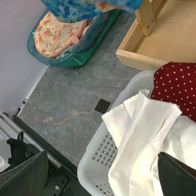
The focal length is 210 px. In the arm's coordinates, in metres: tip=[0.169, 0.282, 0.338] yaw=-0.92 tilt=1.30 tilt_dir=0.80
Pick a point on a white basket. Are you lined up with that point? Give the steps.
White basket: pixel (101, 154)
Spot straight below the gripper: (178, 193)
Gap right in the image ≈ -0.130 m
Gap up in the image ≈ 0.079 m
Image right, in the arm's axes = (cos(yaw), sin(yaw)) = (cos(-0.92), sin(-0.92)) = (0.606, -0.796)
Image up, in the arm's axes = (-sin(yaw), cos(yaw)) = (0.796, 0.606)
Move = gap right * image right + gap up * image up = -0.130 * (0.606, -0.796) + 0.079 * (0.796, 0.606) = (-0.016, 0.151) m
Target = tip + move = (0.169, 0.282) + (-0.016, 0.151) = (0.153, 0.433) m
Length of the move = sqrt((-0.016)^2 + 0.151^2) = 0.152 m
Lined up (within 0.02 m)? 0.152 >= 0.02, so no
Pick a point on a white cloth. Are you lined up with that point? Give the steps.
White cloth: pixel (148, 149)
Spot straight below the gripper: (178, 193)
Gap right in the image ≈ -0.018 m
Gap up in the image ≈ 0.060 m
Image right, in the arm's axes = (cos(yaw), sin(yaw)) = (cos(-0.92), sin(-0.92)) = (0.606, -0.796)
Image up, in the arm's axes = (-sin(yaw), cos(yaw)) = (0.796, 0.606)
Move = gap right * image right + gap up * image up = -0.018 * (0.606, -0.796) + 0.060 * (0.796, 0.606) = (0.037, 0.051) m
Target = tip + move = (0.169, 0.282) + (0.037, 0.051) = (0.206, 0.333) m
Length of the move = sqrt(0.037^2 + 0.051^2) = 0.063 m
Lined up (within 0.02 m)? 0.063 >= 0.02, so no
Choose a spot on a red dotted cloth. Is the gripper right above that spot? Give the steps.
Red dotted cloth: pixel (192, 90)
Spot straight below the gripper: (178, 193)
Gap right in the image ≈ 0.063 m
Gap up in the image ≈ 0.154 m
Image right, in the arm's axes = (cos(yaw), sin(yaw)) = (cos(-0.92), sin(-0.92)) = (0.606, -0.796)
Image up, in the arm's axes = (-sin(yaw), cos(yaw)) = (0.796, 0.606)
Move = gap right * image right + gap up * image up = 0.063 * (0.606, -0.796) + 0.154 * (0.796, 0.606) = (0.161, 0.043) m
Target = tip + move = (0.169, 0.282) + (0.161, 0.043) = (0.330, 0.325) m
Length of the move = sqrt(0.161^2 + 0.043^2) = 0.167 m
Lined up (within 0.02 m)? 0.167 >= 0.02, so no
